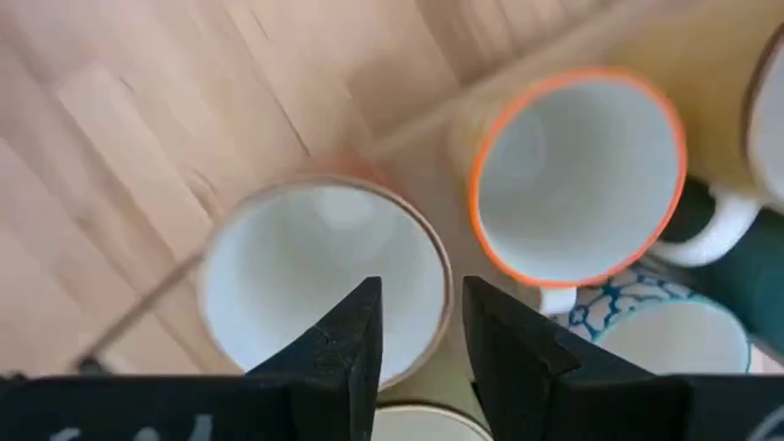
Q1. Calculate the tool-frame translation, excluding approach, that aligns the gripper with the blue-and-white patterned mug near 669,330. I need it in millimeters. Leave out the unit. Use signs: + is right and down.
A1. [116, 51]

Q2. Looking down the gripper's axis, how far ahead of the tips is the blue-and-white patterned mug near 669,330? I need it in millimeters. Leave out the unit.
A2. 54

